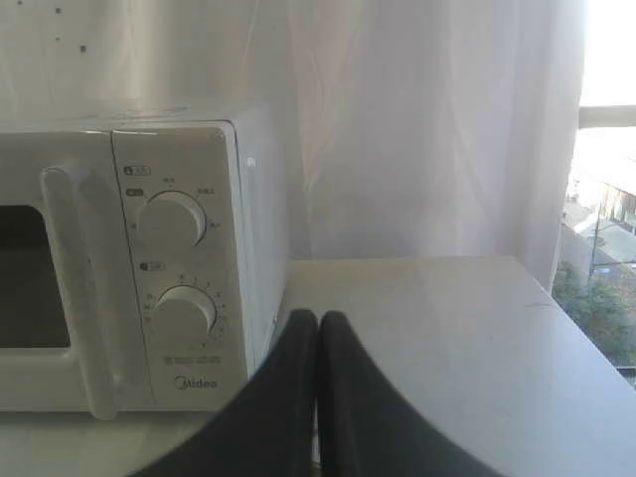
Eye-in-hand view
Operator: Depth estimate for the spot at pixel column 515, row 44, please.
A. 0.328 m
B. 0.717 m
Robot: B
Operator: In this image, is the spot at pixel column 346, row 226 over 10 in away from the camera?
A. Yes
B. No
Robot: A
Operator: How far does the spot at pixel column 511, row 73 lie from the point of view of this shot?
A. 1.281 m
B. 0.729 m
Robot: B
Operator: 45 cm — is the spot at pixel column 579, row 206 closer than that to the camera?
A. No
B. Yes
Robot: A
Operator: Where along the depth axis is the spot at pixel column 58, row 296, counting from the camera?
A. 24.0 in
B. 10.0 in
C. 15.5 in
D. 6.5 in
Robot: C
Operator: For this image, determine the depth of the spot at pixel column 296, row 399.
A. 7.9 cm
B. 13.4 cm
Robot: A
